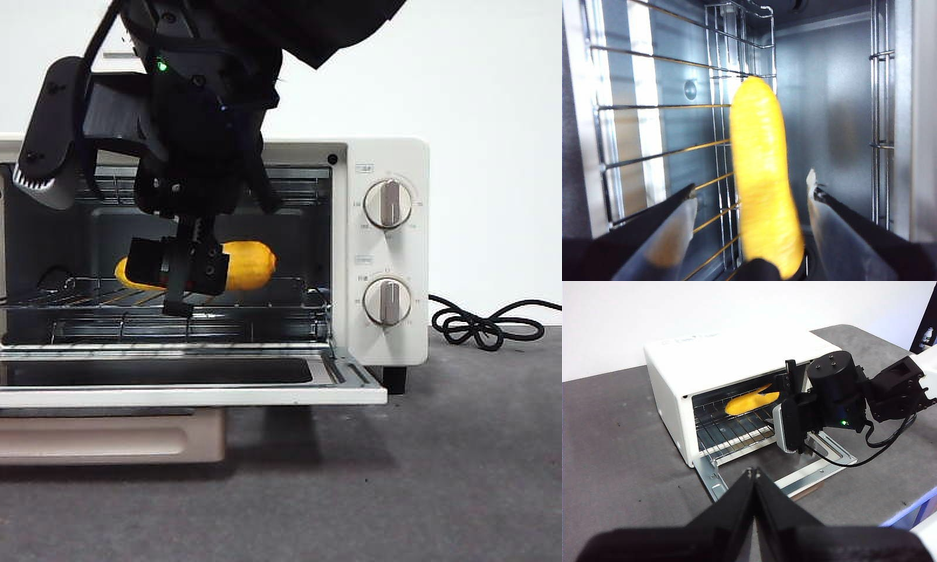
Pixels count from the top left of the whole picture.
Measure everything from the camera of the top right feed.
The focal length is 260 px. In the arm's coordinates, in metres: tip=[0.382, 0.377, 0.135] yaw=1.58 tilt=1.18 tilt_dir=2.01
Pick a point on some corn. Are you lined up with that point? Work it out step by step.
Corn: pixel (764, 186)
Spot straight below the gripper: (753, 190)
Error right in the picture ≈ -0.004 m
Error up in the picture ≈ 0.003 m
Picture right, in the arm's axes = (cos(yaw), sin(yaw)) = (cos(1.58), sin(1.58)) = (-0.009, 1.000)
Picture up, in the arm's axes = (-sin(yaw), cos(yaw)) = (-1.000, -0.009)
Move = error right × picture right + error up × picture up = -0.004 × (-0.009, 1.000) + 0.003 × (-1.000, -0.009) = (-0.003, -0.004) m
New position = tip + move = (0.382, 0.377) + (-0.003, -0.004) = (0.379, 0.373) m
Length of the move = √((-0.003)² + (-0.004)²) = 0.005 m
Lined up (within 0.02 m)? 0.005 < 0.02, so yes
